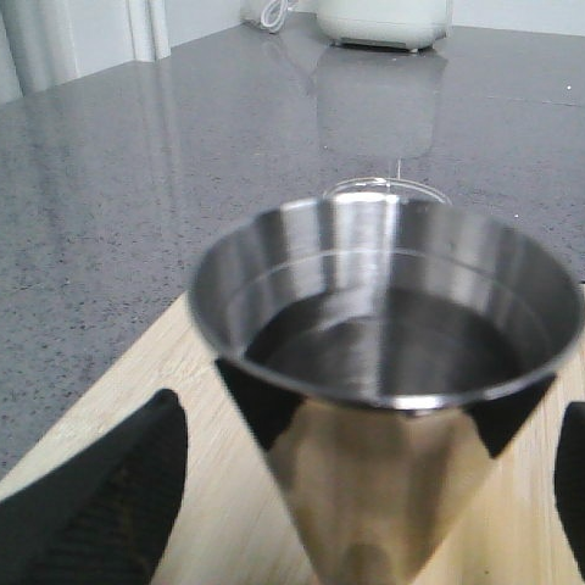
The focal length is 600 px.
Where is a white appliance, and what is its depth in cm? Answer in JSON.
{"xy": [410, 24], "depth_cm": 89.7}
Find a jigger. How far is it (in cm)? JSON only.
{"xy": [389, 332], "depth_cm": 14.7}
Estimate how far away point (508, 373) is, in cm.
13.0
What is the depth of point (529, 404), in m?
0.107
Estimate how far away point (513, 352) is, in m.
0.131
